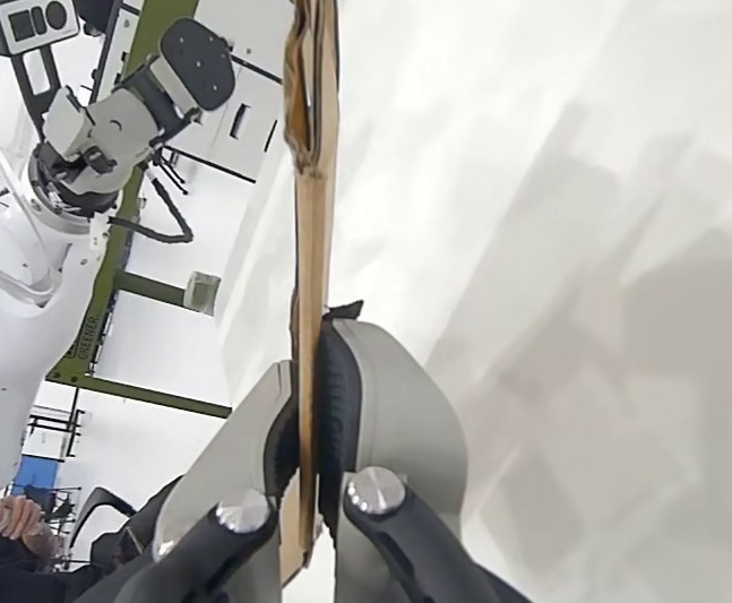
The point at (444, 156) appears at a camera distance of 33.9cm.
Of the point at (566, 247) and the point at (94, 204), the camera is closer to the point at (566, 247).
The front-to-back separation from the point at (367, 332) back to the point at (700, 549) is 4.4cm.
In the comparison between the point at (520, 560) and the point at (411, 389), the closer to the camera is the point at (411, 389).
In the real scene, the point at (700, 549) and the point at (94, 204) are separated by 41.1cm, point to point.
